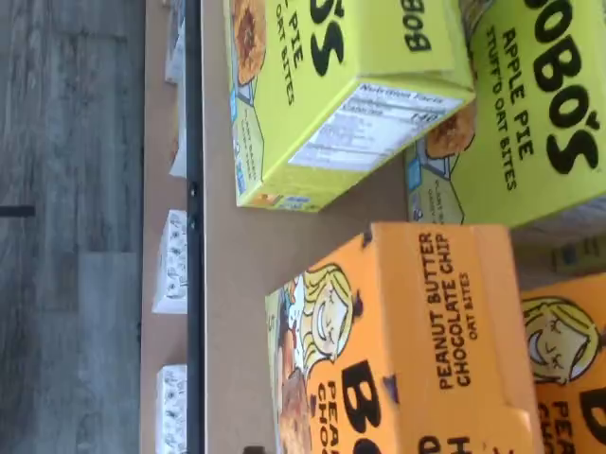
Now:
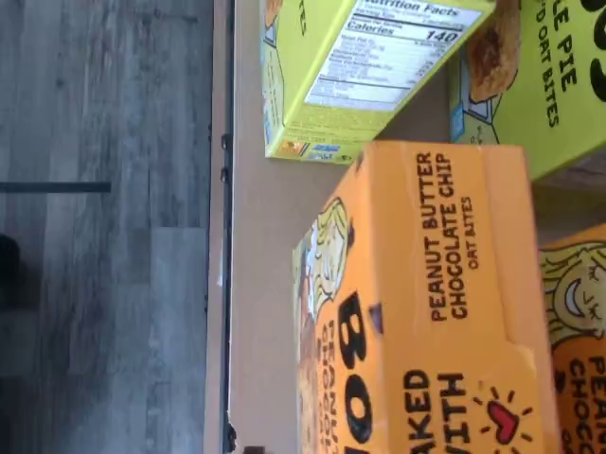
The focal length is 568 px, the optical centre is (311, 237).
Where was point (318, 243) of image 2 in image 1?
[307, 300]
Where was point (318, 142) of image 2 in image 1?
[291, 194]
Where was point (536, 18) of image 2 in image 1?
[492, 90]
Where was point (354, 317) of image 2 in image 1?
[365, 384]
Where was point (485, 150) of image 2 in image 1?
[476, 230]
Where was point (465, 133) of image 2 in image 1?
[422, 185]
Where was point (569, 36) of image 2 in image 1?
[525, 111]
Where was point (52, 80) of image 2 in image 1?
out of view
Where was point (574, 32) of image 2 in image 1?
[530, 108]
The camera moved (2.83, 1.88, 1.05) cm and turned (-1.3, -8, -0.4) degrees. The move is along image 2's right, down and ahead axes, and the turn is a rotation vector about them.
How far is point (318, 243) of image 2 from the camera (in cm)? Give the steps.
Match in image 1: (307, 300)
Lens distortion: small
Without the rotation = (307, 300) rotated by (1.3, 8, 0.4) degrees = (386, 288)
Parallax in x = 386 - 318 = 68 px
Pixels from centre = 386 - 311 = 75 px
Depth = (focal length * move right - pixels from centre * move ahead) / parallax = (568 * 2.83 - 75 * 1.05) / 68 = (1607.44 - 78.75) / 68 = 1528.69 / 68 = 22.5 cm
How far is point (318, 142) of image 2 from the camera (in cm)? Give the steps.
Match in image 1: (291, 194)
Lens distortion: small
Without the rotation = (291, 194) rotated by (1.3, 8, 0.4) degrees = (371, 181)
Parallax in x = 371 - 318 = 53 px
Pixels from centre = 371 - 311 = 60 px
Depth = (focal length * move right - pixels from centre * move ahead) / parallax = (568 * 2.83 - 60 * 1.05) / 53 = (1607.44 - 63) / 53 = 1544.44 / 53 = 29.1 cm
